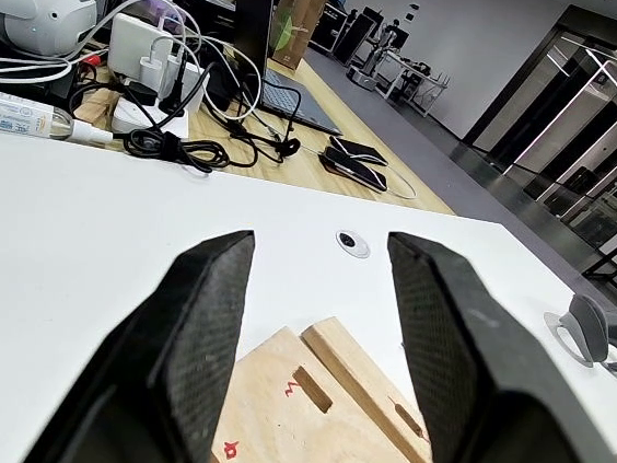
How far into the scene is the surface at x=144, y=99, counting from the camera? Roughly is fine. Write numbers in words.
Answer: Four hundred fifty-nine millimetres.
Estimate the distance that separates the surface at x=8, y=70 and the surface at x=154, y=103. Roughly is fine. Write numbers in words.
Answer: One hundred fifty-four millimetres.
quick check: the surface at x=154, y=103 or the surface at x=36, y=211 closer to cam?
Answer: The surface at x=36, y=211.
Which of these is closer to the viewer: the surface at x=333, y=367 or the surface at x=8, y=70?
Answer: The surface at x=333, y=367.
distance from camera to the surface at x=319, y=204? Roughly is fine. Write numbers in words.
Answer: Five hundred thirty-four millimetres.
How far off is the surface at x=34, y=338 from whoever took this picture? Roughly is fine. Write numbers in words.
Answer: Two hundred nineteen millimetres.
